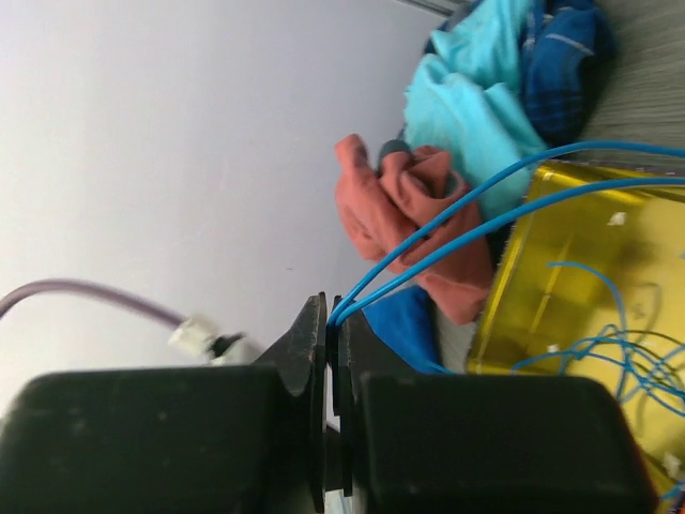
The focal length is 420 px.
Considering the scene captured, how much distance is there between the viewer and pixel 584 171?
264 mm

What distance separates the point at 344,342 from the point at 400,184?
249 millimetres

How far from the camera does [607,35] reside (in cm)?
30.1

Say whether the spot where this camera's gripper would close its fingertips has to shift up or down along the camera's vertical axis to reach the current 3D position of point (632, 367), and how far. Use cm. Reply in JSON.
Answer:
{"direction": "down", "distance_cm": 4.7}

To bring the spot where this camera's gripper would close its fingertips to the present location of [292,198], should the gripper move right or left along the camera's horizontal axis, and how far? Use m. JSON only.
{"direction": "left", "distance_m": 0.075}

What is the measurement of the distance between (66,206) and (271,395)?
0.677 m

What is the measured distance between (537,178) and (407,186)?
9.3cm

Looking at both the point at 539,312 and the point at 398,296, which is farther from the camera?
the point at 398,296

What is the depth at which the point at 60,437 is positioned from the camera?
0.103 feet

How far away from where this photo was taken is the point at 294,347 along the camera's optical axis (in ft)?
0.310

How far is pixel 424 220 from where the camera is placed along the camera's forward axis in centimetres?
32.5

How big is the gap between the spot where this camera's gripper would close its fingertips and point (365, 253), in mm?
316

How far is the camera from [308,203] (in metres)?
0.645

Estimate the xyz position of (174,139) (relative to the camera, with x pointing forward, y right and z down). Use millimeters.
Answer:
(588, -239, -165)

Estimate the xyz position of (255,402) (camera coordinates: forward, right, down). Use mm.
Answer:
(34, -7, 12)

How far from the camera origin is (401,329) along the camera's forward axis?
52.1cm

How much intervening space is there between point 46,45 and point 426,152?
510mm

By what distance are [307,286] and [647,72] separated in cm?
51.1

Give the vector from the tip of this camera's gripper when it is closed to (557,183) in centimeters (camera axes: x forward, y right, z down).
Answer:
(14.0, 15.1, -6.9)

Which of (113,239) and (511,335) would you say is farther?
(113,239)

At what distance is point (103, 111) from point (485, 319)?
55.5 cm

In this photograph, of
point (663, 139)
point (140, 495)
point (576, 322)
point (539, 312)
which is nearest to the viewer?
point (140, 495)

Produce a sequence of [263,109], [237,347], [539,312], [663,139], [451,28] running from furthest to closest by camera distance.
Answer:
1. [263,109]
2. [451,28]
3. [539,312]
4. [663,139]
5. [237,347]

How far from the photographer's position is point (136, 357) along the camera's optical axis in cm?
66.9

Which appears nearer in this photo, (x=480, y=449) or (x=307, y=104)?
(x=480, y=449)

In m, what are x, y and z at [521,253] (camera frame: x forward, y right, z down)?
(0.307, 0.131, -0.002)

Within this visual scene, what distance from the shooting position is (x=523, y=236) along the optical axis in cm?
30.4
